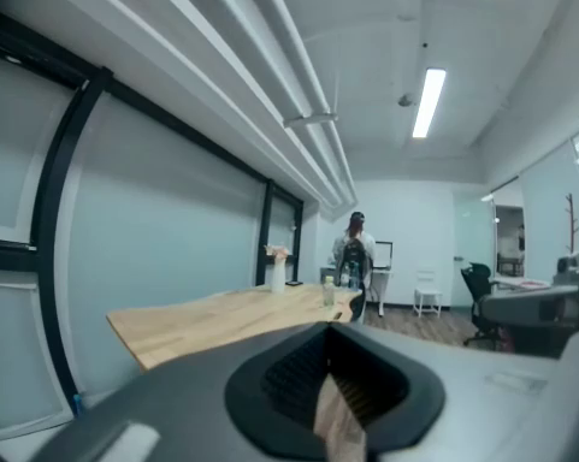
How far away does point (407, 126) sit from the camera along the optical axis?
2.61 meters

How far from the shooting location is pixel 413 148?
122.50 inches

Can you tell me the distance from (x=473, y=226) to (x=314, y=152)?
3.32m

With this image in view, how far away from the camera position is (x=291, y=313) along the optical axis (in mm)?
857

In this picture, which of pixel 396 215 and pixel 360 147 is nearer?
pixel 396 215

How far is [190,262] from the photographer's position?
1324 millimetres

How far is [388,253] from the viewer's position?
2775mm

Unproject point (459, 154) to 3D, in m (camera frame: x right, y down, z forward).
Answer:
(3.476, -1.670, 2.626)

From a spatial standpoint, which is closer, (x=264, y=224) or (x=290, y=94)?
(x=290, y=94)

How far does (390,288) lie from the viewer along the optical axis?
299.1cm

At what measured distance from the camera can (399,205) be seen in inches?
123.46

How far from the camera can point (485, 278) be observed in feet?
3.65

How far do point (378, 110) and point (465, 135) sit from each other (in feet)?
6.23

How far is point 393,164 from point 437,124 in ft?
3.95

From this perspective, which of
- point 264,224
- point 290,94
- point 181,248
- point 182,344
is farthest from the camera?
point 264,224

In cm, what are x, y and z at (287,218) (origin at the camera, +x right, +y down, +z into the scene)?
(-3.7, -18.6, 267.1)

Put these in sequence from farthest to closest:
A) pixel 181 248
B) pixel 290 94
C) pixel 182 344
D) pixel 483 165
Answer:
pixel 483 165, pixel 181 248, pixel 290 94, pixel 182 344

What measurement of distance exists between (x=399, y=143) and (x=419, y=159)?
1.816 ft

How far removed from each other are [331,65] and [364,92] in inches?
25.89

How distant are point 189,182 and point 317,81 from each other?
43.86 inches

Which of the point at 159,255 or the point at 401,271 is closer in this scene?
the point at 159,255

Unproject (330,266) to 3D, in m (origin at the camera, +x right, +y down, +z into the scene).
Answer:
(0.726, 0.644, 3.171)

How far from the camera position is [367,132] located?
309.5cm
